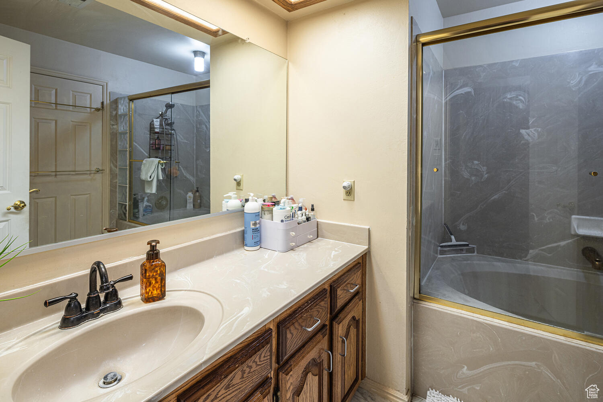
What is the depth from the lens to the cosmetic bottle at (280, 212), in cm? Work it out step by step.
Edge pixels: (272, 213), (290, 213)
Actual size across the view ~ 9.2 cm
Size in pixels = 290 - 272 = 18 px
Focal length ~ 300 px
Distance from the camera = focal length * actual size / size in pixels = 300 * 9.2 / 18 = 153.3 cm
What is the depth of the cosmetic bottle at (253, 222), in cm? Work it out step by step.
Edge pixels: (251, 193), (251, 250)
Actual size across the view ~ 29.2 cm
Size in pixels = 250 - 193 = 57 px
Distance from the camera = focal length * actual size / size in pixels = 300 * 29.2 / 57 = 153.7 cm
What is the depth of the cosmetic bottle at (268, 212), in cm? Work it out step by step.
Edge pixels: (267, 202), (267, 220)
Actual size across the view ~ 9.4 cm
Size in pixels = 220 - 202 = 18 px
Distance from the camera = focal length * actual size / size in pixels = 300 * 9.4 / 18 = 156.7 cm
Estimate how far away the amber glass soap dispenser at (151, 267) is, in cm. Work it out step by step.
Edge pixels: (153, 239), (153, 302)
Actual size across the view ~ 20.7 cm
Size in pixels = 302 - 239 = 63 px
Distance from the camera = focal length * actual size / size in pixels = 300 * 20.7 / 63 = 98.6 cm
